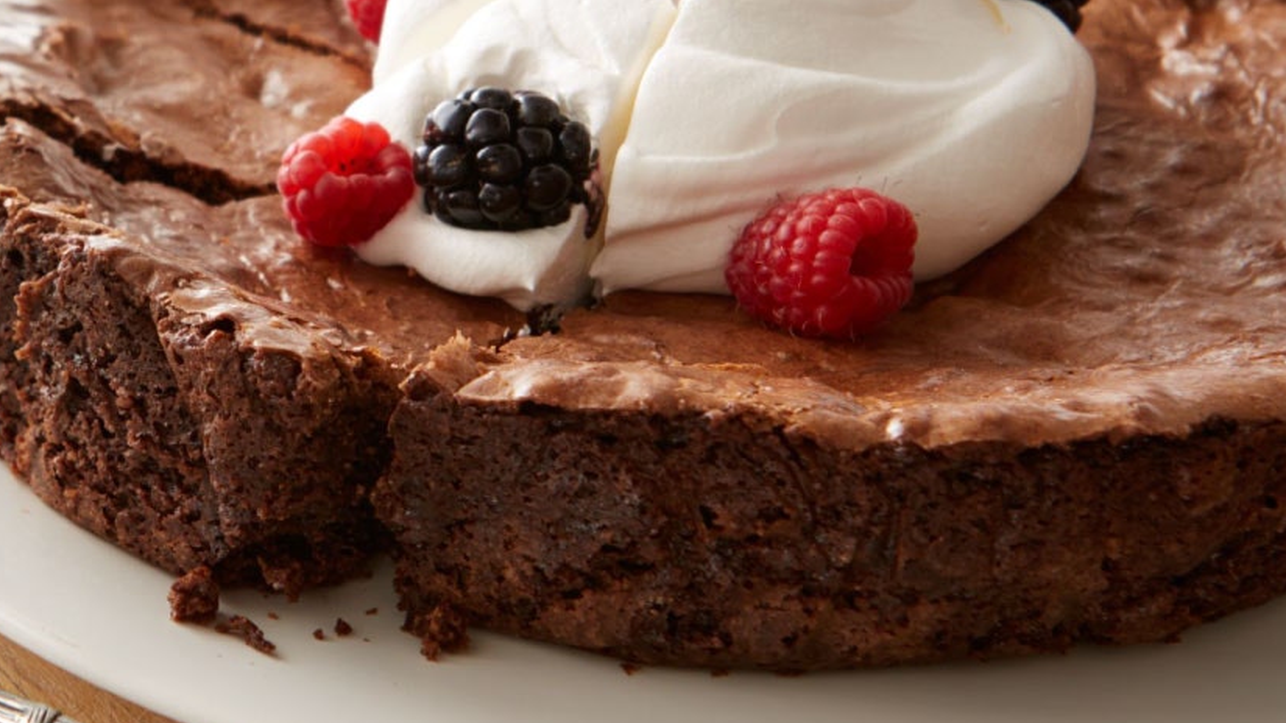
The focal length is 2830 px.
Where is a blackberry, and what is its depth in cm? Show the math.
Pixel: (504, 162)
Edge pixels: (416, 165), (596, 159)
Size in pixels = √((596 − 416)² + (165 − 159)²) = 180 px
Actual size ≈ 2.5 cm
Distance from the camera = focal length × actual size ÷ size in pixels = 2830 × 2.5 ÷ 180 = 39.3 cm
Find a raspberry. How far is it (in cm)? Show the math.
Pixel: (826, 260)
Edge pixels: (722, 282), (917, 243)
Size in pixels = √((917 − 722)² + (282 − 243)²) = 199 px
Actual size ≈ 2.7 cm
Distance from the camera = focal length × actual size ÷ size in pixels = 2830 × 2.7 ÷ 199 = 38.4 cm
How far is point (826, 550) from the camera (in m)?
0.339
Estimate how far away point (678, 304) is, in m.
0.395
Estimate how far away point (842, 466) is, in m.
0.337
